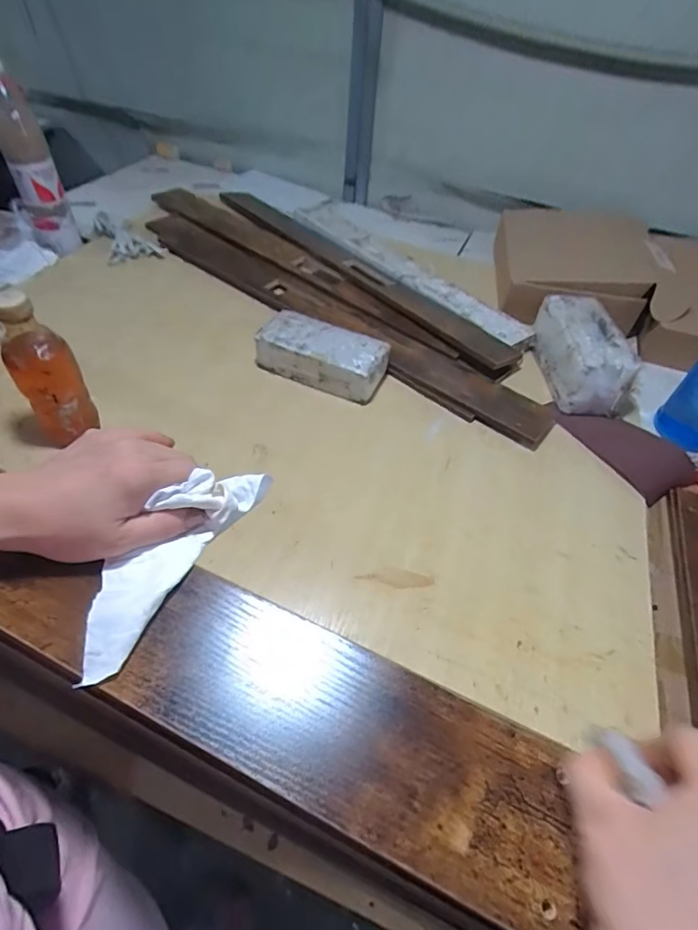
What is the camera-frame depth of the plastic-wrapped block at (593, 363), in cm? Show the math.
Opposite edges: (586, 297), (587, 416)
Physical size across the line of sight ≈ 20.5 cm
Size in pixels = √((587 − 586)² + (416 − 297)²) = 119 px
Focal length ≈ 470 px
Distance from the camera = focal length × physical size / size in pixels = 470 × 20.5 / 119 = 81.0 cm
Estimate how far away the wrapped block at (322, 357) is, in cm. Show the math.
Opposite edges: (255, 334), (384, 377)
Physical size across the line of sight ≈ 22.4 cm
Size in pixels = √((384 − 255)² + (377 − 334)²) = 136 px
Distance from the camera = focal length × physical size / size in pixels = 470 × 22.4 / 136 = 77.4 cm
